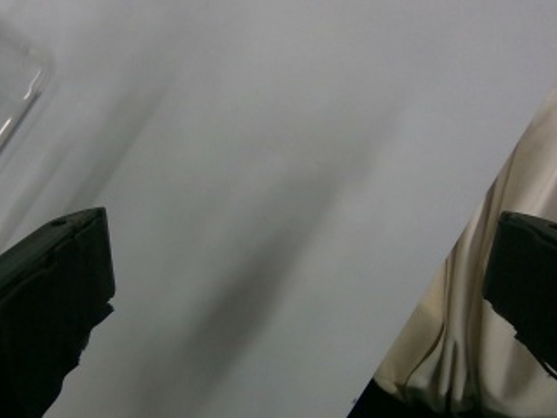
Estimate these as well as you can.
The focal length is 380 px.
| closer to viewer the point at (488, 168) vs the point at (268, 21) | point at (268, 21) |
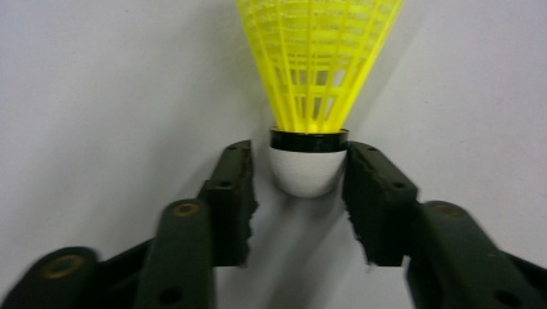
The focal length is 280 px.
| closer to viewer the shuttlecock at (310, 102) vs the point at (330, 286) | shuttlecock at (310, 102) |
